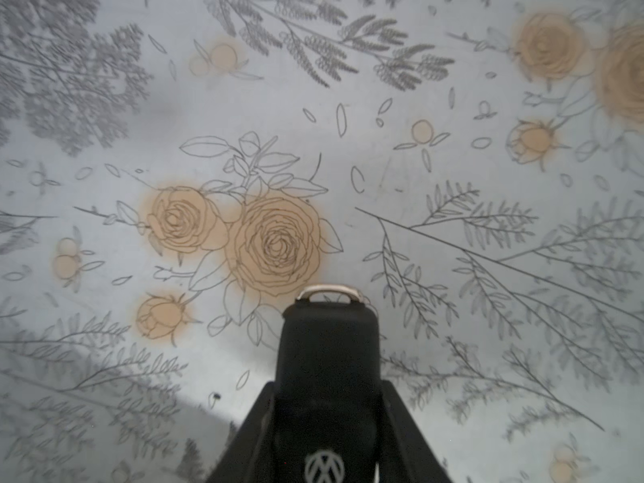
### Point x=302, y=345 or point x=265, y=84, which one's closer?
point x=302, y=345

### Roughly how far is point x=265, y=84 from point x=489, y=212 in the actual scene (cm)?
11 centimetres

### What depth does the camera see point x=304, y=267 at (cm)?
12 centimetres

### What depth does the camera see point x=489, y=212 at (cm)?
11 centimetres

